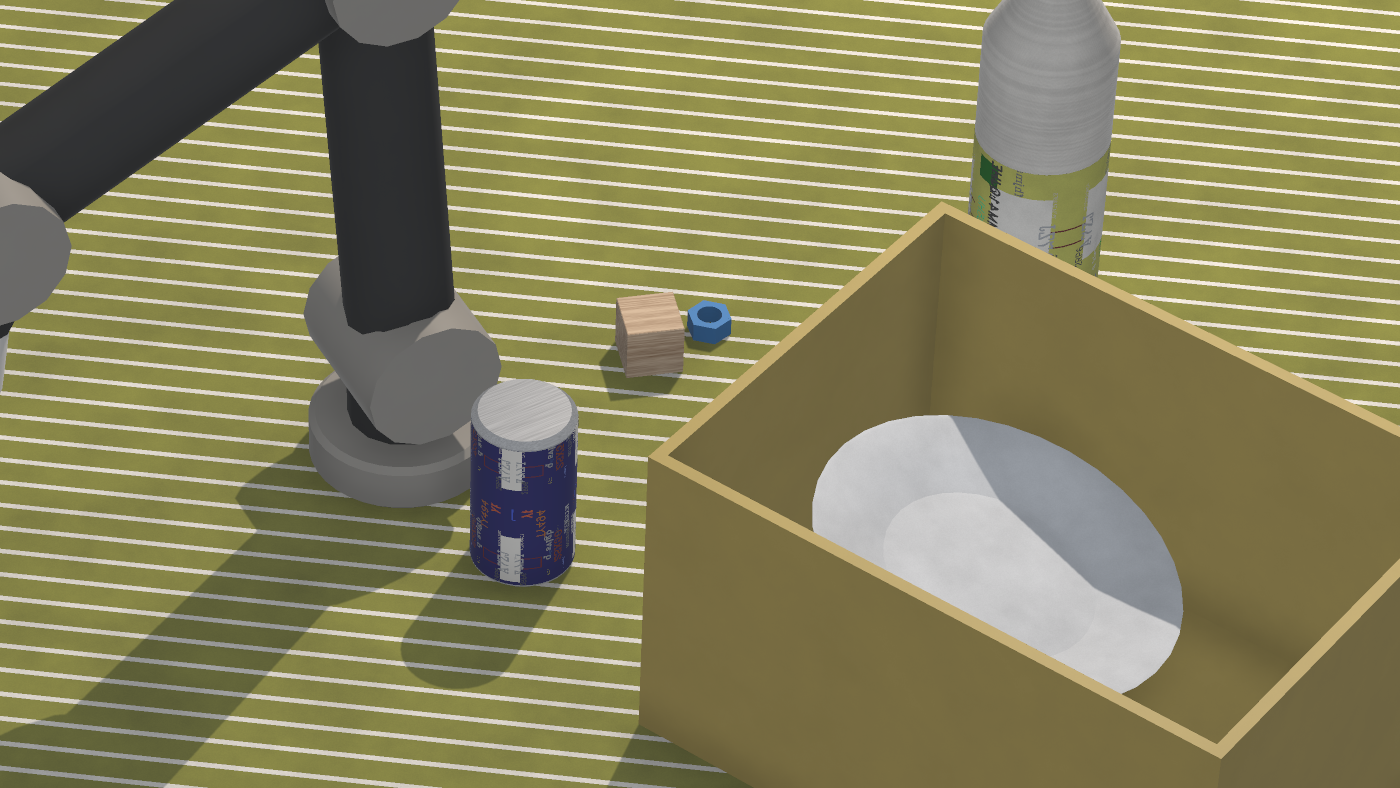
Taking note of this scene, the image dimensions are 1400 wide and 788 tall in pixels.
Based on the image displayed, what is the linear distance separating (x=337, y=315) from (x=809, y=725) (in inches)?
16.98

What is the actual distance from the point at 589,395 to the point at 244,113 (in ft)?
1.209

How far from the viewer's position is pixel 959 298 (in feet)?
12.196

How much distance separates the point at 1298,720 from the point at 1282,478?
0.249m

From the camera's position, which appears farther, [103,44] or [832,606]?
[103,44]

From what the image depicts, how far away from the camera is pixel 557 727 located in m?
3.650

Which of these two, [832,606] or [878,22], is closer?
[832,606]

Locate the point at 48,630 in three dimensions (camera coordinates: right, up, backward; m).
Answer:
(-0.402, -0.146, -3.699)

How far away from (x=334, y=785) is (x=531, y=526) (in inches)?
8.47

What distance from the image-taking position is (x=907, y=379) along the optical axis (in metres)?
3.743

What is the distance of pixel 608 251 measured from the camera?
3987mm

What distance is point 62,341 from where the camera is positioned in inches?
153.61

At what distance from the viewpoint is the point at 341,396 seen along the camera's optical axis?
381.8 cm

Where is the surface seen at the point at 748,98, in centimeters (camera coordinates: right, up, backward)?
(3.3, 20.3, -411.3)

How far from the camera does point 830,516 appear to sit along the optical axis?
3590mm

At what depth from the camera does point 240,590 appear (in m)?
3.732
